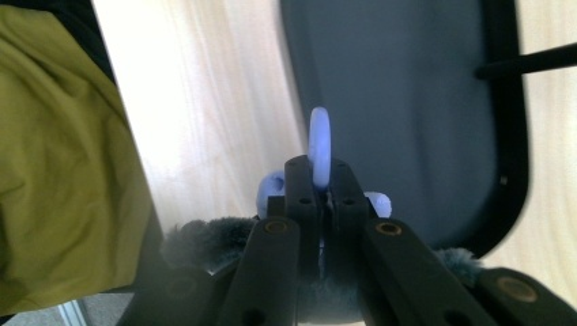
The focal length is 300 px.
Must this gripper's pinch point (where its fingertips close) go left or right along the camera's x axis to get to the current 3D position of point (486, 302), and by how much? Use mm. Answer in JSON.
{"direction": "right", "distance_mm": 28}

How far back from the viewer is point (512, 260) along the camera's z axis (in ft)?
0.858

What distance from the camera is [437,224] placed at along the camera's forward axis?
10.10 inches

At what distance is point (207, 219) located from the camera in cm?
27.9

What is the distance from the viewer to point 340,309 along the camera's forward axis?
0.253 ft

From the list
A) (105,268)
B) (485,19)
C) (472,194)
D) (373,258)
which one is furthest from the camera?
(105,268)

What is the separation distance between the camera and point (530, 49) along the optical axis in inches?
8.76

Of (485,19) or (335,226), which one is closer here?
(335,226)

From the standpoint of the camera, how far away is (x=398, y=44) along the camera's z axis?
0.755ft

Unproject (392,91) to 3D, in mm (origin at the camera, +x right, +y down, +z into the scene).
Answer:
(84, -57, 238)

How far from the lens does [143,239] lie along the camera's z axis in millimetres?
357

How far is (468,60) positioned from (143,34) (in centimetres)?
26.3

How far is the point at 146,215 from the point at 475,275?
35.6cm

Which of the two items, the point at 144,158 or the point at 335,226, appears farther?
the point at 144,158

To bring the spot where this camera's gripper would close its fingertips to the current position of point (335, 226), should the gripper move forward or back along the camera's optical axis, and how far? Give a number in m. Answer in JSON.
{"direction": "back", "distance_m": 0.034}

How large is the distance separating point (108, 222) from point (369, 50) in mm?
325

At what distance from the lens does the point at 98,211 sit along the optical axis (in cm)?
32.4

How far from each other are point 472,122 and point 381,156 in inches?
2.98

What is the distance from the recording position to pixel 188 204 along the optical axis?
27.7cm

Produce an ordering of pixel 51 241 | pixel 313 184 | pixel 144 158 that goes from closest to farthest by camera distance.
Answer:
pixel 313 184
pixel 144 158
pixel 51 241

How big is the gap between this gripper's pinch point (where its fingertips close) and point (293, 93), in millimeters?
148

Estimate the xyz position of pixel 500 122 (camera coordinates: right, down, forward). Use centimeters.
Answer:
(16.7, -3.1, 23.1)

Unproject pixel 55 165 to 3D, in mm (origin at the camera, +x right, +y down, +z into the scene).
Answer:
(-243, 3, 306)

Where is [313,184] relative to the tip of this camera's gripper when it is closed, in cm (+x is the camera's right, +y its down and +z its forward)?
(-0.1, 0.0, -2.0)

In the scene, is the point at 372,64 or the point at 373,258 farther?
the point at 372,64

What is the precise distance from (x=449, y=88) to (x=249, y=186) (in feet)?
0.606

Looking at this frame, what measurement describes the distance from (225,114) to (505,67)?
0.209 meters
